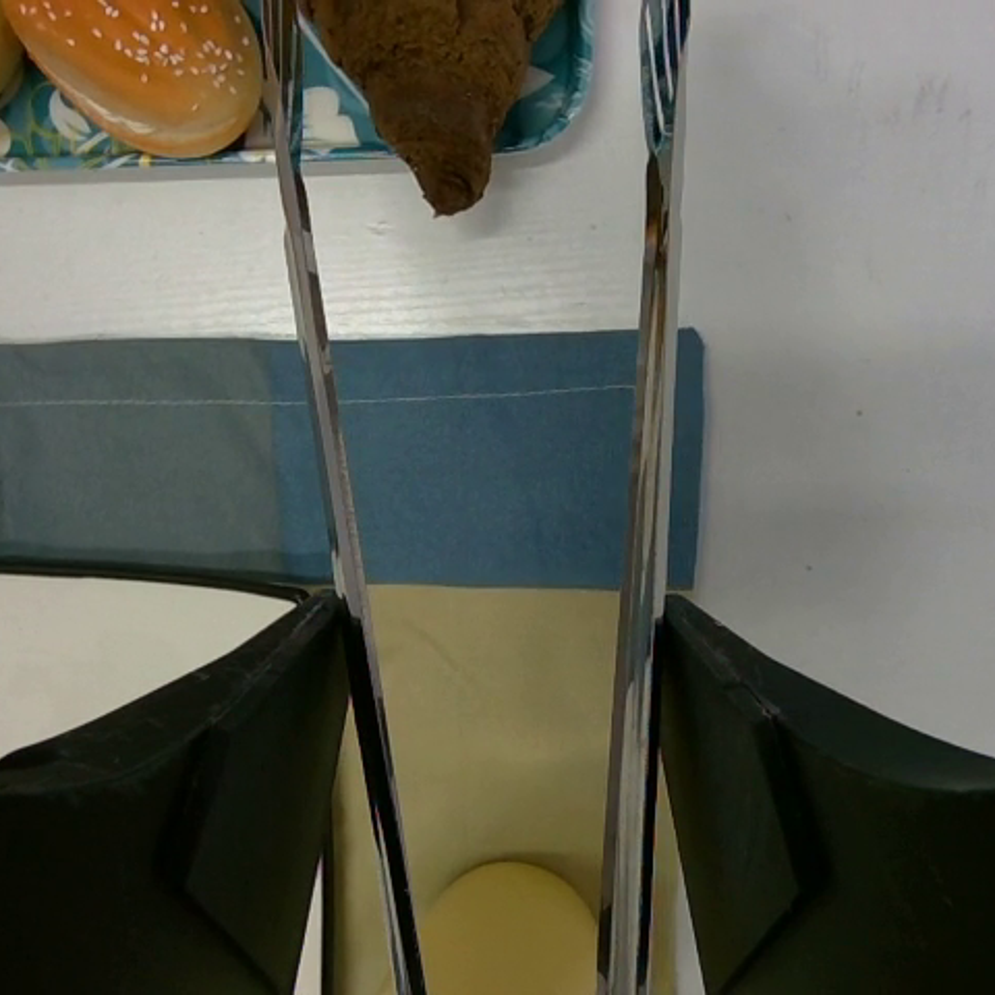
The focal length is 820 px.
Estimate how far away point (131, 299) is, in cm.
27.0
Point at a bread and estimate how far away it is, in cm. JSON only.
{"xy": [164, 73], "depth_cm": 21.7}
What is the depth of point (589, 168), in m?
0.251
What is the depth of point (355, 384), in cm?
26.4
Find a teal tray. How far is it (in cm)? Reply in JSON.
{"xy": [32, 129], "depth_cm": 26.3}
